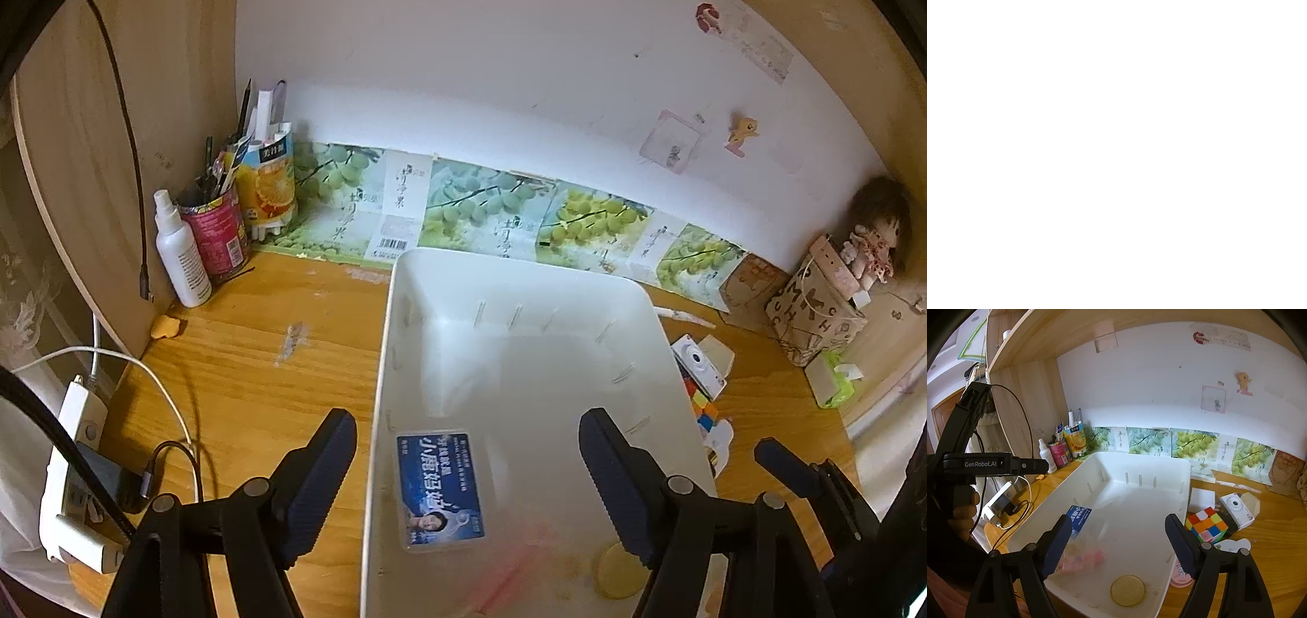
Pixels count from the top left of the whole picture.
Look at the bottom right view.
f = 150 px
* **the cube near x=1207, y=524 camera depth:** 19.3 cm
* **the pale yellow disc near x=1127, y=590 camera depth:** 16.7 cm
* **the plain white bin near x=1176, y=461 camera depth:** 29.6 cm
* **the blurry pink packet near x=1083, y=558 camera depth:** 23.3 cm
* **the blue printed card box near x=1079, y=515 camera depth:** 28.0 cm
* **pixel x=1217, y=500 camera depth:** 27.9 cm
